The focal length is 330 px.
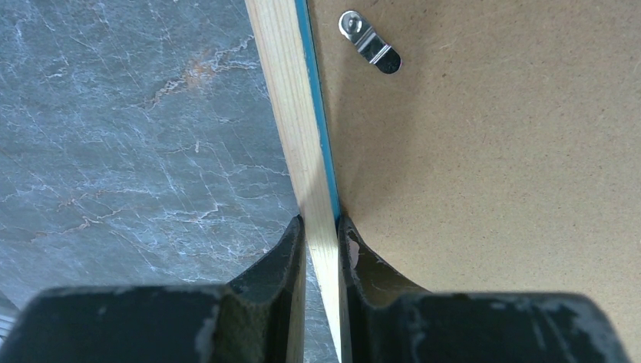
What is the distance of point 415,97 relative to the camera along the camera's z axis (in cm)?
11.6

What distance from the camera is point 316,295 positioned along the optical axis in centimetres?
21.0

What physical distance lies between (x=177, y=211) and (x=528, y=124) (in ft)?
0.58

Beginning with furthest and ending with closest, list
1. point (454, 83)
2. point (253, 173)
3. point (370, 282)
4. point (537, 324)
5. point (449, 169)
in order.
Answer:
point (253, 173), point (449, 169), point (454, 83), point (370, 282), point (537, 324)

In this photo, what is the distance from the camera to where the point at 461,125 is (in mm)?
118

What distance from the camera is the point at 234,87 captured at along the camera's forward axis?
13.3cm

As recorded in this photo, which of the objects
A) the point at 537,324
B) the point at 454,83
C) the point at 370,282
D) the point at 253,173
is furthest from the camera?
the point at 253,173

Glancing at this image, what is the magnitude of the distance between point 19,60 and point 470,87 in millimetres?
191

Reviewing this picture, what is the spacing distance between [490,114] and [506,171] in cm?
2.6

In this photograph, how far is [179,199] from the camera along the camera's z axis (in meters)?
0.18

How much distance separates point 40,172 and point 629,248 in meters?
0.30

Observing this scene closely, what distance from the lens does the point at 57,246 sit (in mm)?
253

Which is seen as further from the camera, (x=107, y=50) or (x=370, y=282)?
(x=107, y=50)

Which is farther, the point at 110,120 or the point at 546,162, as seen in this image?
the point at 110,120

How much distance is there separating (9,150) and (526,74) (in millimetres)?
260

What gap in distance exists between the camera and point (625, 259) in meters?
0.14

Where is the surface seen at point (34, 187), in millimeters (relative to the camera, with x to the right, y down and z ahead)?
(-180, 4, 211)

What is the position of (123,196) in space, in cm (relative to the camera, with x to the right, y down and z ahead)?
(-11.5, 0.9, 19.5)

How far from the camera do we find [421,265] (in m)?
0.17

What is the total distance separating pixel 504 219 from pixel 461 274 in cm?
4.1

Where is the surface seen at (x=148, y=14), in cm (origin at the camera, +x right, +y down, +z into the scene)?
(-6.3, -6.2, 12.3)

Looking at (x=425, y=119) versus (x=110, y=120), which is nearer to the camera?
(x=425, y=119)

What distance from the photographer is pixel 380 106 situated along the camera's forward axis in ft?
0.40
